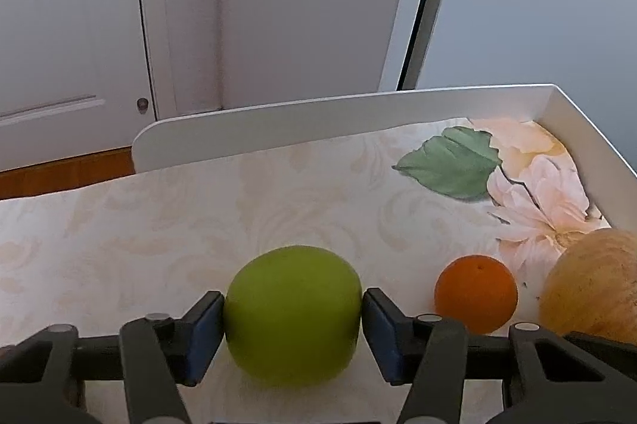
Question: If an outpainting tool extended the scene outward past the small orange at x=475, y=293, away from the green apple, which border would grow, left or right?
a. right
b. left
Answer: a. right

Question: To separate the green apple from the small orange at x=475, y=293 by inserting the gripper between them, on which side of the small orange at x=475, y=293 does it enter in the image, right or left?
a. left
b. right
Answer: a. left

